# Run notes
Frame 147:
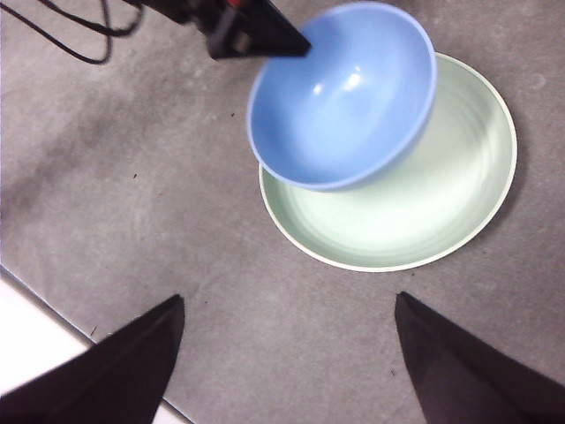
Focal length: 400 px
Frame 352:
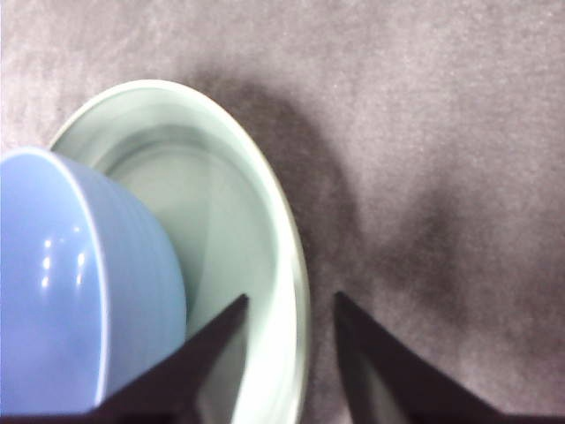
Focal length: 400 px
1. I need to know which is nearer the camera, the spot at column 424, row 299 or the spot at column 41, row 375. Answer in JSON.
{"value": "spot at column 424, row 299"}
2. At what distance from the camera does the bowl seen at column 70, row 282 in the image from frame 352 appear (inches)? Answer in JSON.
{"value_in": 7.6}
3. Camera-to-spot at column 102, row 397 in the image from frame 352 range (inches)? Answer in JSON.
{"value_in": 4.3}
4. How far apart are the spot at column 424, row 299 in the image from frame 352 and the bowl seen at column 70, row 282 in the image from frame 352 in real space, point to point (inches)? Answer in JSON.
{"value_in": 6.4}
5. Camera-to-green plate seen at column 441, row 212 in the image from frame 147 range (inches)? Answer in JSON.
{"value_in": 12.0}
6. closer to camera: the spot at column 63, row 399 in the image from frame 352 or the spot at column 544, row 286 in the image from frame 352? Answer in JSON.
{"value": "spot at column 544, row 286 in the image from frame 352"}
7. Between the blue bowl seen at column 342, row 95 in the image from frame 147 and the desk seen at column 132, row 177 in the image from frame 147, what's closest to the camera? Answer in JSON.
{"value": "blue bowl"}
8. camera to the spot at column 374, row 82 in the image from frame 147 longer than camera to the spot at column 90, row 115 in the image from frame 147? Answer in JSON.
{"value": false}
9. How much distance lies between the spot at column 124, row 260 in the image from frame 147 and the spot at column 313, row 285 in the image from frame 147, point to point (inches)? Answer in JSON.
{"value_in": 7.5}
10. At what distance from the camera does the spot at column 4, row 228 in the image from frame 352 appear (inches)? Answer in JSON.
{"value_in": 7.0}
